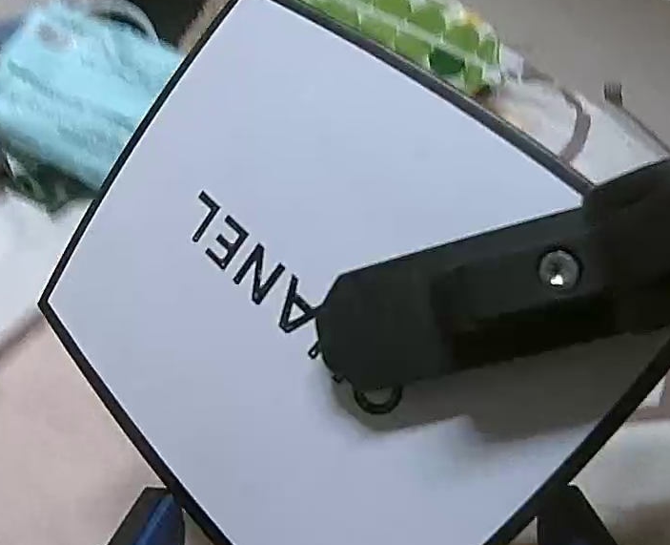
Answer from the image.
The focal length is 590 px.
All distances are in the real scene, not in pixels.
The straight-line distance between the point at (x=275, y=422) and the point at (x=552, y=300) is 5.6 centimeters.
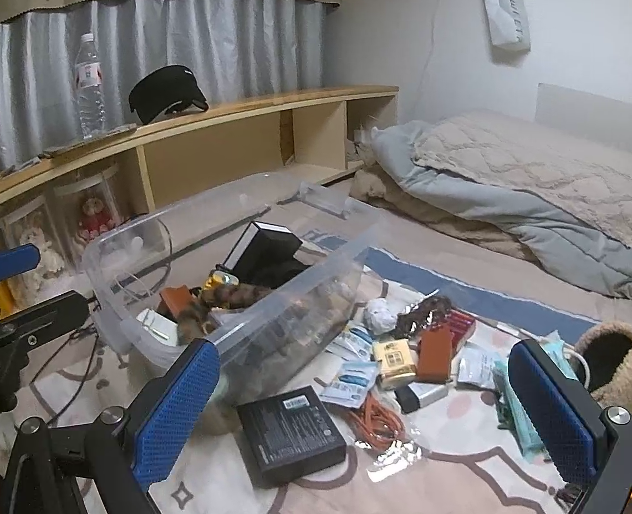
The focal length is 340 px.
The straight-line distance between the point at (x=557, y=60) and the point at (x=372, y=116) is 81.0 centimeters.
